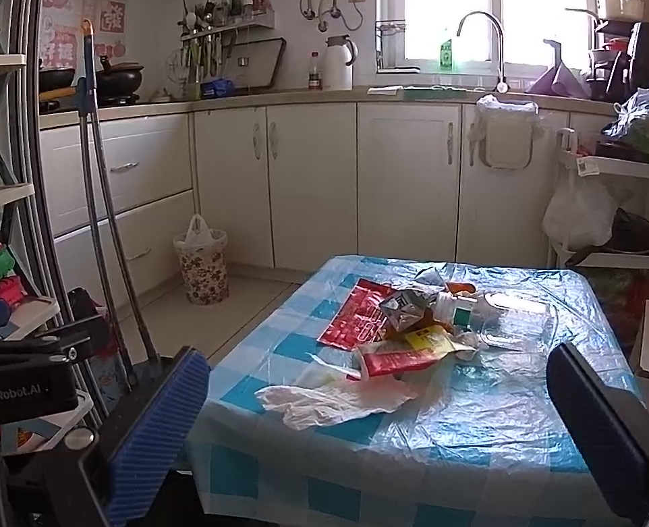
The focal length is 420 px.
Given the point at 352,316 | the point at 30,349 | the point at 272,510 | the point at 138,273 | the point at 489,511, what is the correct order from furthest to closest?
the point at 138,273, the point at 352,316, the point at 272,510, the point at 489,511, the point at 30,349

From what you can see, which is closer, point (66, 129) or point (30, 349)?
point (30, 349)

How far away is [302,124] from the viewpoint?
149.2 centimetres

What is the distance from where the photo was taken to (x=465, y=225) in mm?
1385

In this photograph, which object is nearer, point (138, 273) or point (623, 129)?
point (623, 129)

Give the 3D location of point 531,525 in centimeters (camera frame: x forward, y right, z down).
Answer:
(30.1, 18.5, 25.7)

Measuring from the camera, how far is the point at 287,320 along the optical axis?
1.971ft

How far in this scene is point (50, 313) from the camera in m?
0.473

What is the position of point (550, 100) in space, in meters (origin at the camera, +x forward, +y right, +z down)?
(1.126, 0.726, -0.525)

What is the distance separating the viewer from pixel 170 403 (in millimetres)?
97

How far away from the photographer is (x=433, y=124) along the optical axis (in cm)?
131.6

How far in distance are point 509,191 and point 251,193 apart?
1004 millimetres

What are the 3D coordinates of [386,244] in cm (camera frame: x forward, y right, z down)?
(153.6, 23.2, -7.0)

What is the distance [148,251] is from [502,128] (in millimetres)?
1353

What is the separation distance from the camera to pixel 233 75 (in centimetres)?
191.7

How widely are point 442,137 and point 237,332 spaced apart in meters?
0.976

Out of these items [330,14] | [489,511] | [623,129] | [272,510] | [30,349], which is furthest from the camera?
[330,14]

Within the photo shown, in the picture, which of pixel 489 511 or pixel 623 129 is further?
pixel 623 129

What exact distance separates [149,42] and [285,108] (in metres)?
1.121

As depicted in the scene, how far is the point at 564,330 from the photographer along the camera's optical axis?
514 mm

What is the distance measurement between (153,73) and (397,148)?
1.510 m

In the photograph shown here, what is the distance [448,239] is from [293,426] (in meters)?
1.187

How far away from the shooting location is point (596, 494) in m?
0.273
